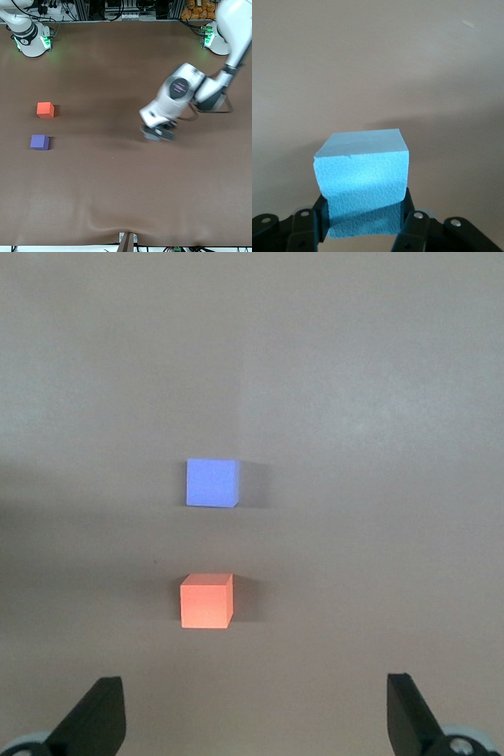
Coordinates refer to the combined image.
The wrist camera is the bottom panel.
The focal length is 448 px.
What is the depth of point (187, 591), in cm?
59.2
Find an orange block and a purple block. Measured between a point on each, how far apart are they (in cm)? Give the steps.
Orange block: at (208, 600), depth ≈ 59.2 cm
Purple block: at (210, 483), depth ≈ 56.6 cm
Difference across the image ≈ 15.4 cm
Depth difference = 59.2 - 56.6 = 2.6 cm
Total distance = √(difference across the image² + depth difference²) = √(15.4² + 2.6²) = 15.6 cm
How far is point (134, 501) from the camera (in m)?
0.635
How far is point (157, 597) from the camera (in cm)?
65.7
